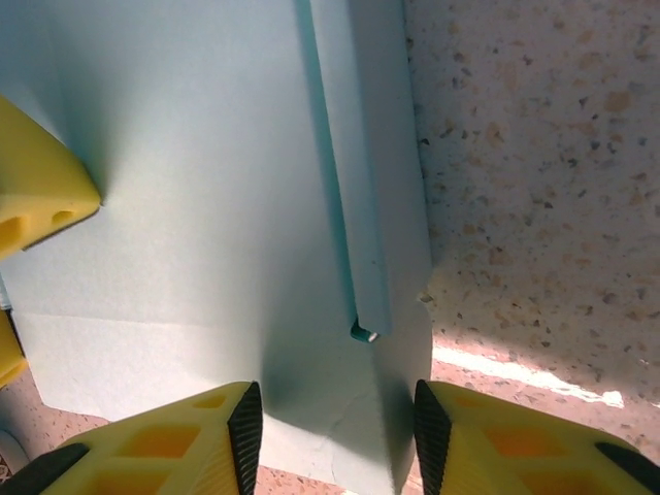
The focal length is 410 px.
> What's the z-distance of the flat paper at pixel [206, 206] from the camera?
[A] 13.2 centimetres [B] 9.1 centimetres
B
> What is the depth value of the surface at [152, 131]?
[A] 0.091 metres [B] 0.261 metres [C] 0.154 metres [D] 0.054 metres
A
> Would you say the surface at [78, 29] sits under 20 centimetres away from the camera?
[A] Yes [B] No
A
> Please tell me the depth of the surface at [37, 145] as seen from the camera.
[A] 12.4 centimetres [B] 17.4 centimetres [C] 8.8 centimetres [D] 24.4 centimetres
C
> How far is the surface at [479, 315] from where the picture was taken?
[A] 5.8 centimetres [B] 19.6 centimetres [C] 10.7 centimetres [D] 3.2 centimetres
C
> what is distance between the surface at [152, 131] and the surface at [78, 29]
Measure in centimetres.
3.0 centimetres
